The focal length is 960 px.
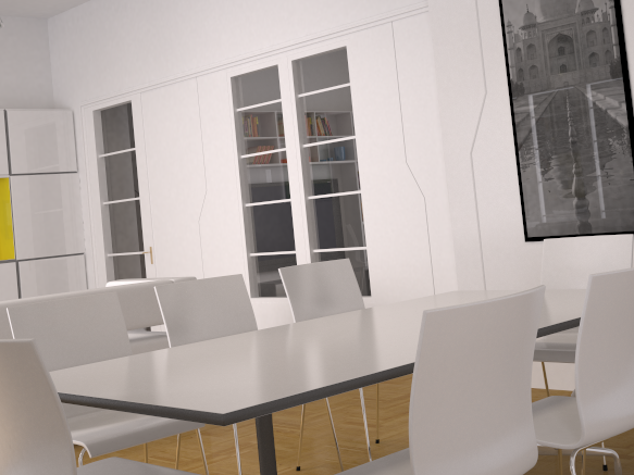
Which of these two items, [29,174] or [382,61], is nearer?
[382,61]

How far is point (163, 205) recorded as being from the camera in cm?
878

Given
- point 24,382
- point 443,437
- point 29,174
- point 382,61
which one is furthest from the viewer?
point 29,174

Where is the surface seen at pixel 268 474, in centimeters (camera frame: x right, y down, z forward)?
(-15, 74, 311)

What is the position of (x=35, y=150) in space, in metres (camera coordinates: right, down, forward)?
(-2.79, -0.86, 9.48)

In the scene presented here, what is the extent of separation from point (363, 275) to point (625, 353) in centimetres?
434

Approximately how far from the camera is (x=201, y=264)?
8445mm

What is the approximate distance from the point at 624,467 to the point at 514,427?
1866 mm

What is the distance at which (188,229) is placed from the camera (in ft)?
28.0

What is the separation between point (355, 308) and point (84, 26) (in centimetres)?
590

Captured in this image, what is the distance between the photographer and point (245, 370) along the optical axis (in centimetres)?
290

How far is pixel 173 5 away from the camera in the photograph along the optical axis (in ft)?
27.7

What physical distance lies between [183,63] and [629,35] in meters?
4.32

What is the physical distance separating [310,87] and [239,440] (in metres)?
3.08

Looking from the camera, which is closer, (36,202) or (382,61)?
(382,61)

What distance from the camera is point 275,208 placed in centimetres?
776

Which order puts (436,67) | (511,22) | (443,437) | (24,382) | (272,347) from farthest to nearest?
(436,67)
(511,22)
(272,347)
(24,382)
(443,437)

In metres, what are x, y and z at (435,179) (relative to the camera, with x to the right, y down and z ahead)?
(0.80, -0.39, 6.49)

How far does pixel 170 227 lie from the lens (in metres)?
8.74

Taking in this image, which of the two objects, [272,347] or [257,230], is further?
[257,230]

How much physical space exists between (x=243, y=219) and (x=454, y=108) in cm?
248

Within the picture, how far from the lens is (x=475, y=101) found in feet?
19.7

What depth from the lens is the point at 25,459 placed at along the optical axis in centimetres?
254
